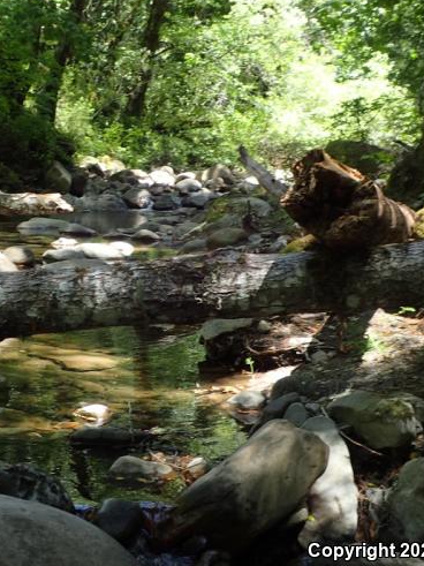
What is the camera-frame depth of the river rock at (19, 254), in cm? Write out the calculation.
Opposite edges: (5, 254), (34, 255)
True span across the view ≈ 32.7 cm
Apparent span = √((34 - 5)² + (255 - 254)²) = 29 px
Focal length ≈ 790 px
Depth = focal length × true span / apparent span = 790 × 32.7 / 29 = 890.8 cm
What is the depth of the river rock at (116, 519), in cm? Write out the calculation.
Opposite edges: (102, 503), (141, 533)
True span across the view ≈ 19.0 cm
Apparent span = √((141 - 102)² + (533 - 503)²) = 49 px
Depth = focal length × true span / apparent span = 790 × 19.0 / 49 = 306.3 cm
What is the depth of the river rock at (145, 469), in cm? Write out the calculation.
Opposite edges: (110, 466), (174, 473)
True span across the view ≈ 29.3 cm
Apparent span = √((174 - 110)² + (473 - 466)²) = 64 px
Depth = focal length × true span / apparent span = 790 × 29.3 / 64 = 361.7 cm
